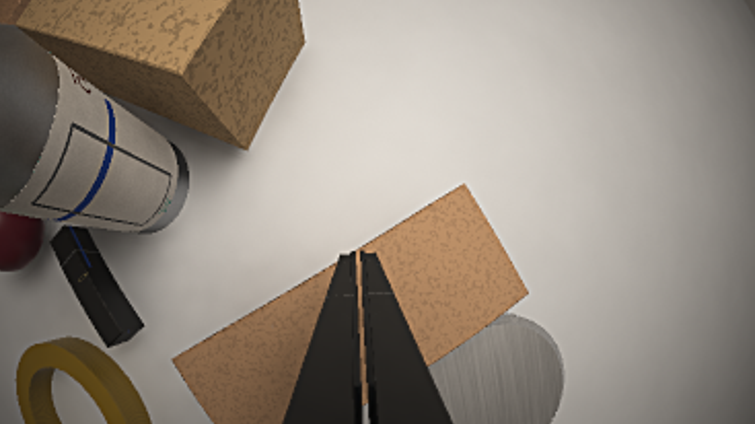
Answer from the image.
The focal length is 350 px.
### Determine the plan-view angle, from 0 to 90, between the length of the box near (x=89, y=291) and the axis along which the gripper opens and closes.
52 deg.

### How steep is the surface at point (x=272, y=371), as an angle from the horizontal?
0 deg.

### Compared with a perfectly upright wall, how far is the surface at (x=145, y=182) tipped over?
0 deg.

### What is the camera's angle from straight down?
9 deg.

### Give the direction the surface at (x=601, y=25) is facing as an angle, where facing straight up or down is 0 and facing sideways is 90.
0 deg.

